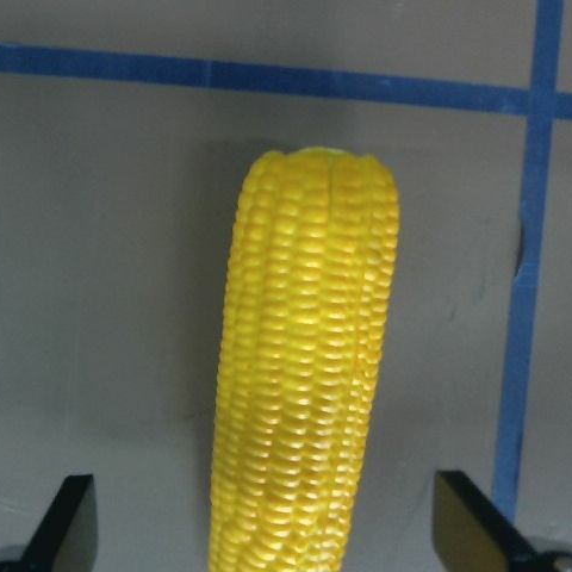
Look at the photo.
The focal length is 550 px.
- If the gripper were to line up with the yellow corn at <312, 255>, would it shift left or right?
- For alignment with the yellow corn at <312, 255>, the direction of travel is right.
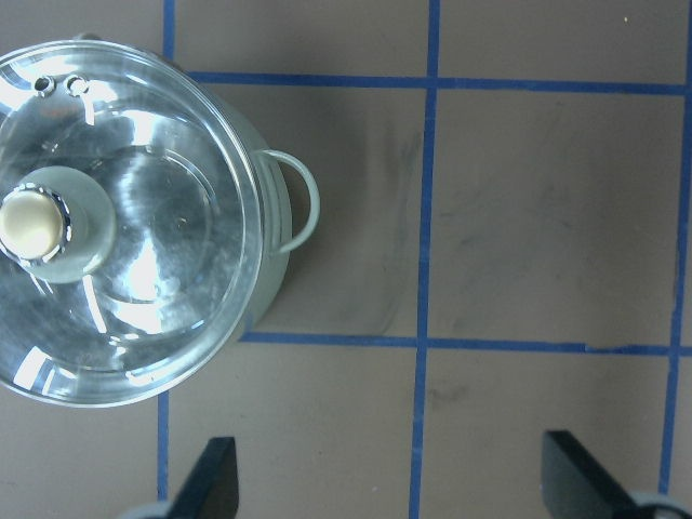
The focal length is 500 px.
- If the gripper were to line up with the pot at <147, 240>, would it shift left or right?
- For alignment with the pot at <147, 240>, the direction of travel is left.
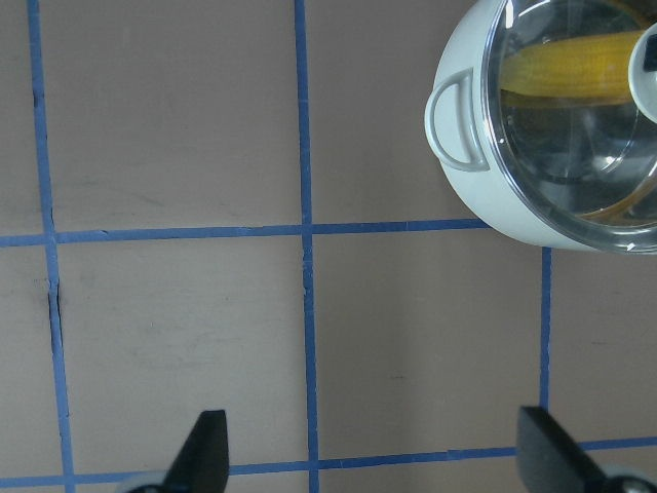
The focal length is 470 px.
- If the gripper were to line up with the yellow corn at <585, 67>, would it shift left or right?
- For alignment with the yellow corn at <585, 67>, the direction of travel is right.
